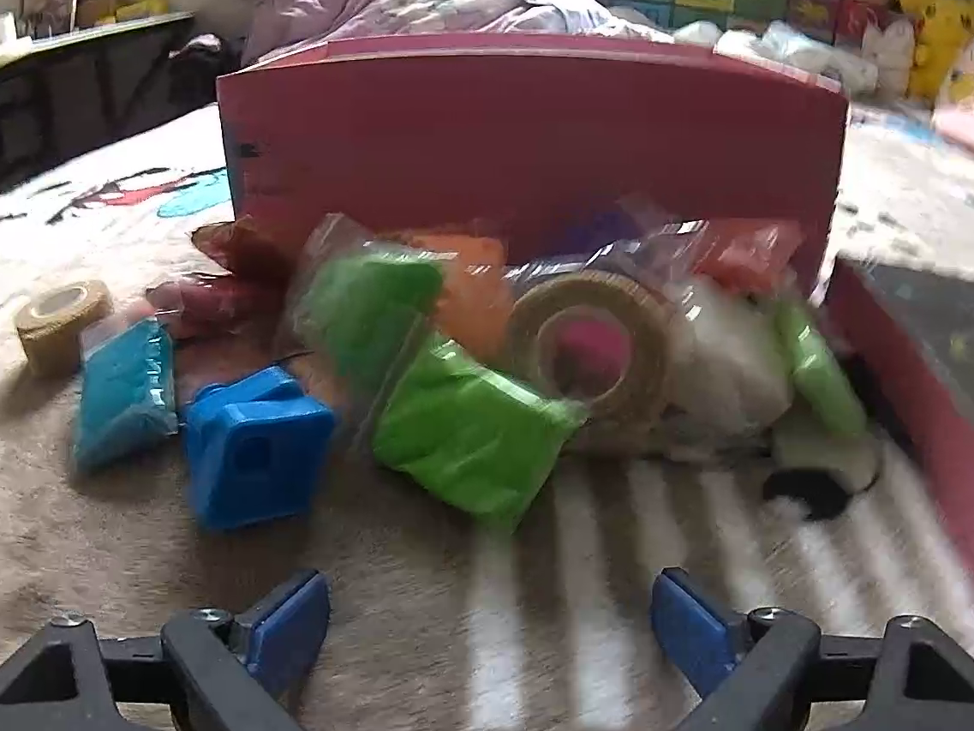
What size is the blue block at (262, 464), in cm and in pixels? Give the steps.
True size: about 4.1 cm
Endpoints: (242, 378), (276, 520)
Size in pixels = sqrt((276 - 242)^2 + (520 - 378)^2) = 146 px
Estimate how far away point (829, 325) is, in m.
0.272
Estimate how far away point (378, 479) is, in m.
0.190
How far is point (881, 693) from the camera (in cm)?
6.9
